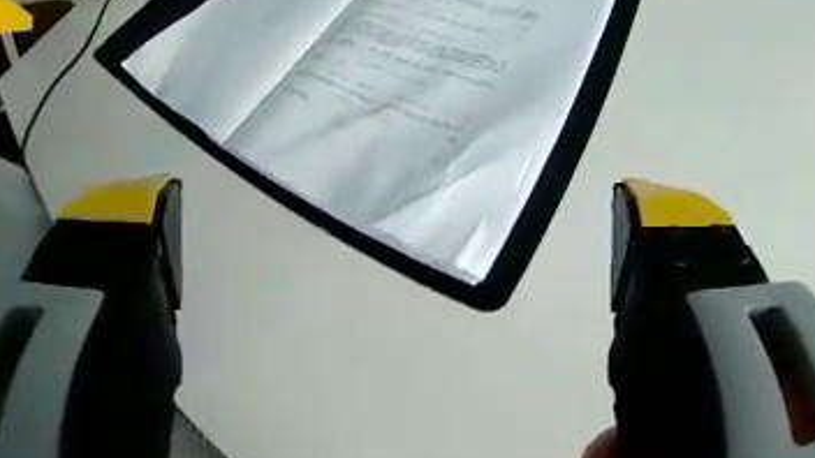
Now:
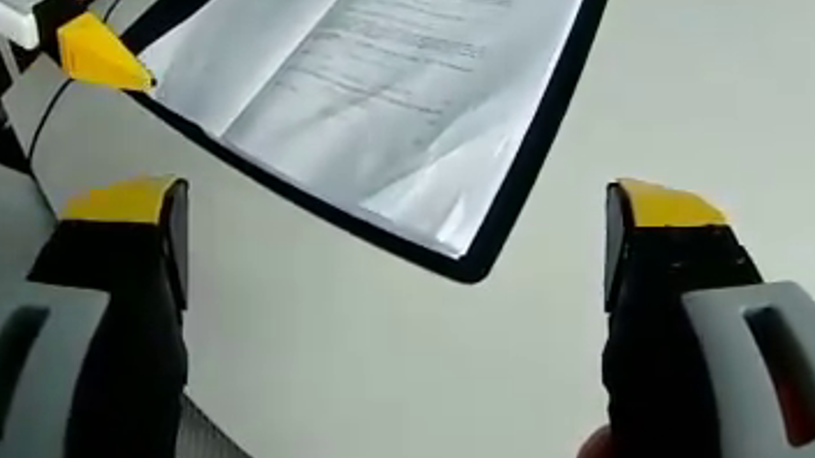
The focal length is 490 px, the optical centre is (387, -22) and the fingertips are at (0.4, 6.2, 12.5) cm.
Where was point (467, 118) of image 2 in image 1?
[488, 137]
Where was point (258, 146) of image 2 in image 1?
[264, 155]
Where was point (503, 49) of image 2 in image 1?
[526, 65]
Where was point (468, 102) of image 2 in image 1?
[489, 120]
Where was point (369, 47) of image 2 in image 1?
[384, 55]
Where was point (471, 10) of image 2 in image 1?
[493, 21]
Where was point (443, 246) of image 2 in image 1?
[461, 272]
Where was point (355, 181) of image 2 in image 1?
[368, 199]
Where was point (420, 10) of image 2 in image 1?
[439, 18]
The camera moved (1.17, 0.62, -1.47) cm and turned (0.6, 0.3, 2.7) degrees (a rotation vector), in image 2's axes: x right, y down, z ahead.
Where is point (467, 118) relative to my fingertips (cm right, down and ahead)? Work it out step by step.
In image 1: (488, 137)
Lens distortion: too large to triangulate
Depth by eye ≈ 24.9 cm
Right of the camera ≈ 4.3 cm
Down from the camera ≈ 7.4 cm
Offset = (right, down, depth) − fingertips = (4.3, 7.4, 24.9) − (0.4, 6.2, 12.5) = (3.9, 1.2, 12.4) cm
Would closing now pinch that exact spot? no
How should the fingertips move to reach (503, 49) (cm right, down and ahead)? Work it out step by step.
In image 1: (526, 65)
Lens distortion: too large to triangulate
Depth by eye ≈ 28.5 cm
Right of the camera ≈ 7.0 cm
Down from the camera ≈ 4.3 cm
Offset = (right, down, depth) − fingertips = (7.0, 4.3, 28.5) − (0.4, 6.2, 12.5) = (6.6, -1.9, 16.0) cm
Would closing now pinch that exact spot? no
